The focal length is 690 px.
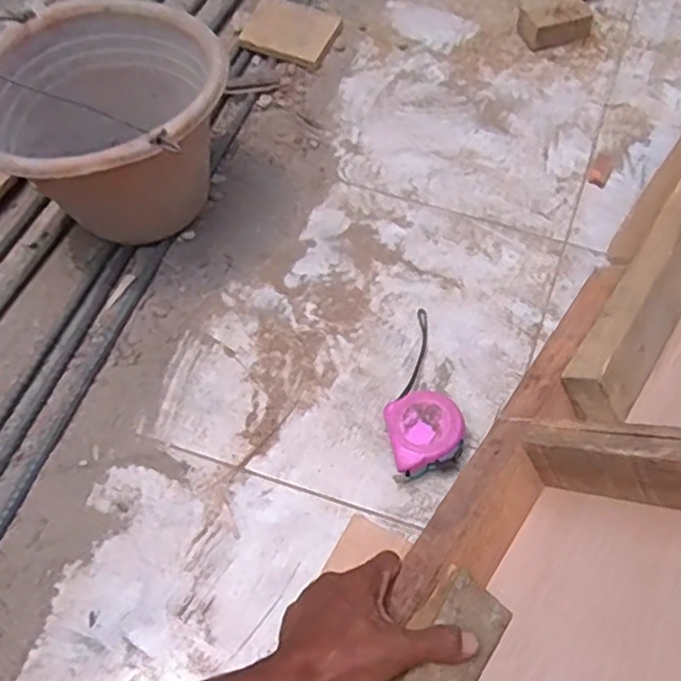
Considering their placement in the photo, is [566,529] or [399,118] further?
[399,118]

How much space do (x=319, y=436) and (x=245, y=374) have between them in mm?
112

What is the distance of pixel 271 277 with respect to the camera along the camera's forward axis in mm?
835

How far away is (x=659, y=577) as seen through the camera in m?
0.423

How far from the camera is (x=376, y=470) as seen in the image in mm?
692

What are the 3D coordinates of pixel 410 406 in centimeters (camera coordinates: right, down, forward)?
(7.0, 6.6, 68.2)

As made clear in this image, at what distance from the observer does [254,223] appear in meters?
0.878

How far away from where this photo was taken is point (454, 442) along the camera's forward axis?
0.655 meters

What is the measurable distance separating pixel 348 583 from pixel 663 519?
0.228m

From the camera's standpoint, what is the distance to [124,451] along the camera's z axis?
0.723m

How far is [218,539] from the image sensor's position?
66.2 cm

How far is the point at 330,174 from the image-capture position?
3.022 ft

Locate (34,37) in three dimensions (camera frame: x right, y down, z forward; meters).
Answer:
(-0.319, -0.316, 0.819)

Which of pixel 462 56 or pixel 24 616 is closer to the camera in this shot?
pixel 24 616

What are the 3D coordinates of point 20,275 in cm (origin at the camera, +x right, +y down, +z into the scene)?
(-36.4, -7.0, 85.9)

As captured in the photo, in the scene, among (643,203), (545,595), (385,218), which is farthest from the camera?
(385,218)

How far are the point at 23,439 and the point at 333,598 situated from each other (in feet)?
1.418

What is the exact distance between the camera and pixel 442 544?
1.562 ft

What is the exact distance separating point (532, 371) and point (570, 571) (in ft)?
0.586

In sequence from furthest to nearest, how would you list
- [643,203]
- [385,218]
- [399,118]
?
[399,118], [385,218], [643,203]

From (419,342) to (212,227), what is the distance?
0.294 meters

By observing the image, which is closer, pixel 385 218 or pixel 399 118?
pixel 385 218

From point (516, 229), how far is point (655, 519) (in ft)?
1.554
